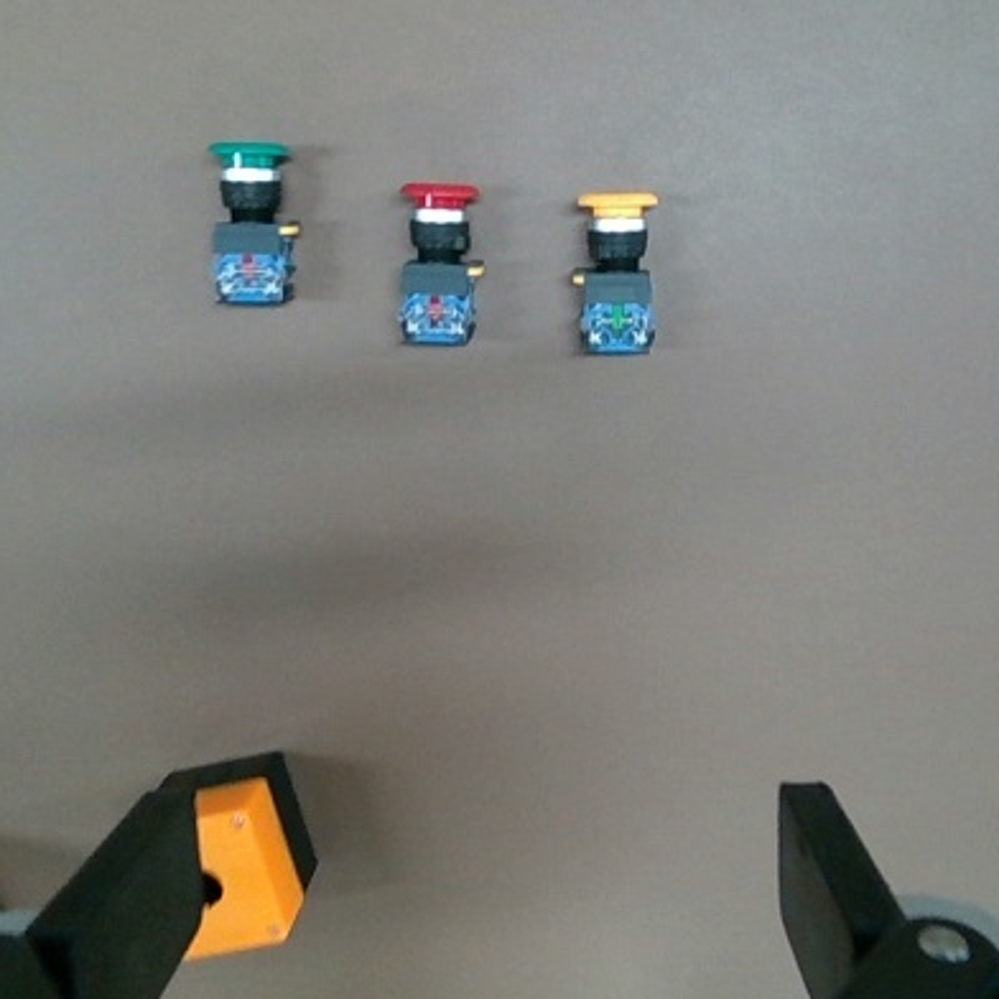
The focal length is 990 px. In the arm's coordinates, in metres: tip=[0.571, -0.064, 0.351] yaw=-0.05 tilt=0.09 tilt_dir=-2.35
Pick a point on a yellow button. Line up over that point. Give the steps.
Yellow button: pixel (618, 268)
Spot straight below the gripper: (568, 431)
Offset right in the image ≈ 0.026 m
Offset up in the image ≈ 0.084 m
Image right, in the arm's axes = (cos(yaw), sin(yaw)) = (cos(-0.05), sin(-0.05)) = (0.999, -0.050)
Image up, in the arm's axes = (-sin(yaw), cos(yaw)) = (0.050, 0.999)
Move = offset right × image right + offset up × image up = 0.026 × (0.999, -0.050) + 0.084 × (0.050, 0.999) = (0.030, 0.083) m
Target = tip + move = (0.571, -0.064) + (0.030, 0.083) = (0.601, 0.019) m
Distance to move = √(0.030² + 0.083²) = 0.088 m
Already lined up (within 0.02 m)? 0.088 ≥ 0.02, so no
